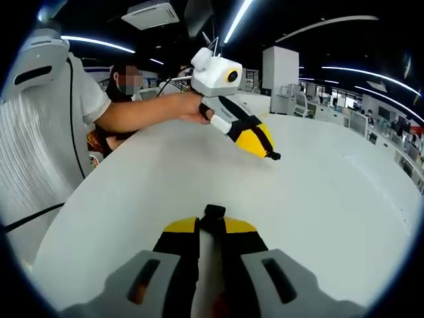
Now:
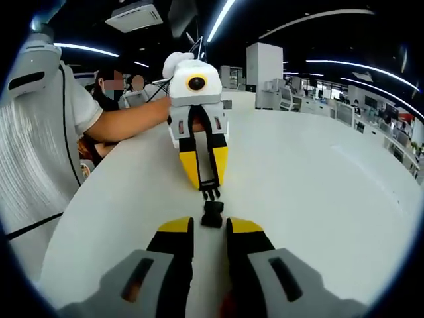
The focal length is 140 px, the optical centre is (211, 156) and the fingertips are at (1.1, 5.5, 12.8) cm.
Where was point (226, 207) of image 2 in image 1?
[231, 211]
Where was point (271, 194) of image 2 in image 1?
[280, 201]
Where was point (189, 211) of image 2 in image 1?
[195, 212]
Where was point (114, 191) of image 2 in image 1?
[122, 185]
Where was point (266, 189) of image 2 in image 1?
[276, 195]
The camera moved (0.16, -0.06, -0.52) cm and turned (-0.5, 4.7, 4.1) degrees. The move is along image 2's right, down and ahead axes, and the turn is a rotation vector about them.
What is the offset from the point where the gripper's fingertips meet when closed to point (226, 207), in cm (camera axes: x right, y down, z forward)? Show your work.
In image 1: (231, 211)
Lens distortion: small
With the camera's turn undone = (231, 211) rotated by (0.5, -4.7, -4.1) degrees = (223, 208)
Disparity in x = 223 - 226 = -3 px, too small to triangulate
Depth ≈ 15.2 cm
Right of the camera ≈ 1.6 cm
Down from the camera ≈ 5.8 cm
Offset = (right, down, depth) - fingertips = (1.6, 5.8, 15.2) - (1.1, 5.5, 12.8) = (0.5, 0.3, 2.4) cm
If I closed now, would that point be between the fingertips? no
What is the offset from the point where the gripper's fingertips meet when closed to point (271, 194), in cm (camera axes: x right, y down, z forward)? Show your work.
In image 1: (280, 201)
Lens distortion: too large to triangulate
Depth ≈ 16.5 cm
Right of the camera ≈ 7.7 cm
Down from the camera ≈ 4.9 cm
Offset = (right, down, depth) - fingertips = (7.7, 4.9, 16.5) - (1.1, 5.5, 12.8) = (6.6, -0.6, 3.7) cm
If I closed now, would that point be between the fingertips? no
